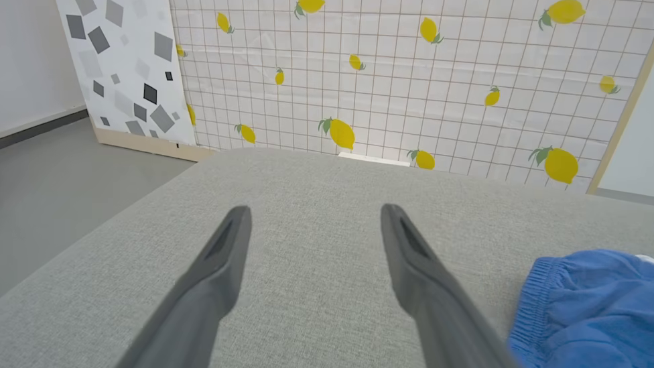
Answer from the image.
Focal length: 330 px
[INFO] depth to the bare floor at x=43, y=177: 116.7cm
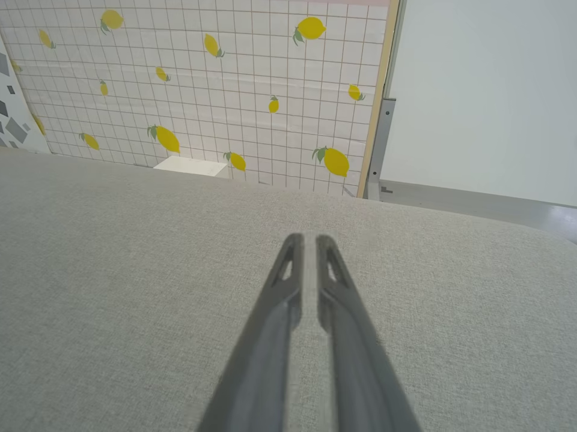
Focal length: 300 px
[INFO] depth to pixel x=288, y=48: 79.0cm
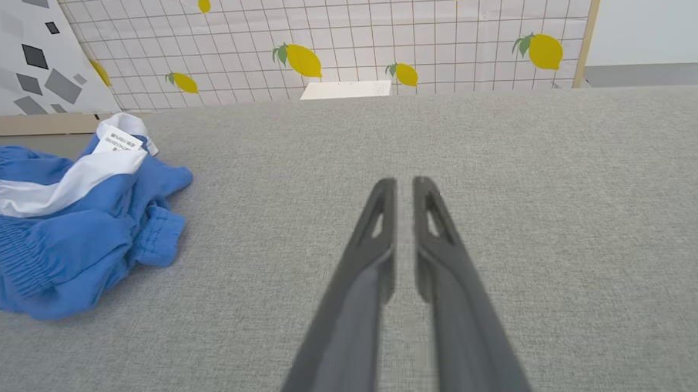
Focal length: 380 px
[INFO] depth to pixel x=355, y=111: 41.5cm
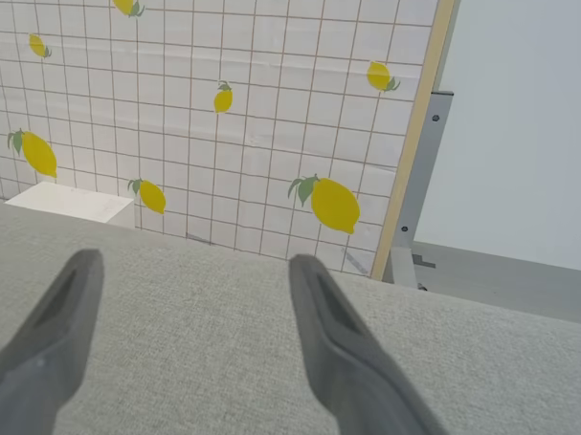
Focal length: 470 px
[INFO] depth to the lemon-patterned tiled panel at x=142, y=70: 77.3cm
